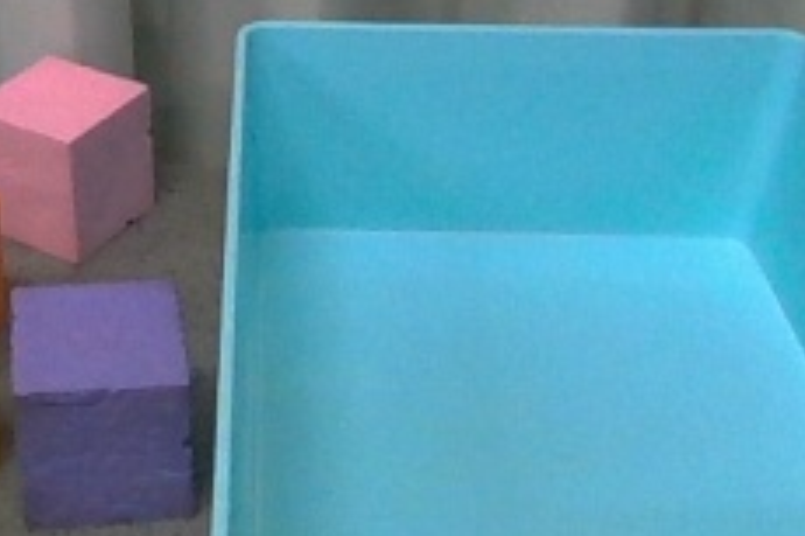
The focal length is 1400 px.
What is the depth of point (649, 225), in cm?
62.9
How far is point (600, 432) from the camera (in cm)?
51.4
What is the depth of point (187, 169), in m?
0.683
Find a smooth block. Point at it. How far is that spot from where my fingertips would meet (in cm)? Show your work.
Where the fingertips would meet: pixel (307, 481), depth ≈ 10.0 cm
Smooth block: pixel (61, 134), depth ≈ 59.1 cm
Forward = object depth - fingertip depth = 59.1 - 10.0 = 49.1 cm
Right of the fingertips ≈ -6.6 cm
Down from the fingertips ≈ -3.7 cm
Distance = sqrt(forward^2 + right^2 + down^2) = sqrt(49.1^2 + (-6.6)^2 + (-3.7)^2) = 49.7 cm
